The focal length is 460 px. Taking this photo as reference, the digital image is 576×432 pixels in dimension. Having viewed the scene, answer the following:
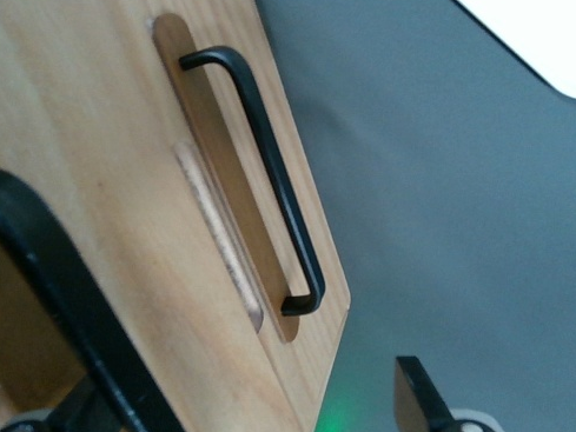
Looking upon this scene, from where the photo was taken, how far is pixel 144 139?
197 mm

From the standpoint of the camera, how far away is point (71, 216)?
156 millimetres

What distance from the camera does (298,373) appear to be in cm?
30.5

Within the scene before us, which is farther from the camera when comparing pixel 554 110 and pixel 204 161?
pixel 554 110

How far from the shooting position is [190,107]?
0.758ft

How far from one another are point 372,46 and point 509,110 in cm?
10.5

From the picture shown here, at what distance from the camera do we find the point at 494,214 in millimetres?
355

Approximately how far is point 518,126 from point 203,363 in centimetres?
26.1

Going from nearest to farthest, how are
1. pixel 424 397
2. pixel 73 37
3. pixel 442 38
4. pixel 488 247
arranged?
pixel 424 397 → pixel 73 37 → pixel 442 38 → pixel 488 247

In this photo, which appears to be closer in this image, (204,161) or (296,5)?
(204,161)

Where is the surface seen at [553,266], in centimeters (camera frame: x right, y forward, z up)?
(21.1, 36.1, -4.0)

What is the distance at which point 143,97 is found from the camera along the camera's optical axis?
201 mm

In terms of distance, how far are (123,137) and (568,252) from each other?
0.335m

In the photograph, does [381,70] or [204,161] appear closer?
[204,161]

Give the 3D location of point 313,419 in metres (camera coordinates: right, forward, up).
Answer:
(0.018, 0.317, -0.142)

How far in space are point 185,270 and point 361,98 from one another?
202 mm

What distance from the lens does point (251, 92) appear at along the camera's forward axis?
0.227m

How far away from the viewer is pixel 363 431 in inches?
21.43

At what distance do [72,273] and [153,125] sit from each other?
10.8 centimetres

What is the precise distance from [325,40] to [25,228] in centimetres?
27.5

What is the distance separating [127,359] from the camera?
0.411ft

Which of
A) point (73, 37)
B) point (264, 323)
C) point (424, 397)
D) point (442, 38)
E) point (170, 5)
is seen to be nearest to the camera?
point (424, 397)

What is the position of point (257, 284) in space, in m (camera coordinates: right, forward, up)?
(-0.018, 0.271, -0.041)
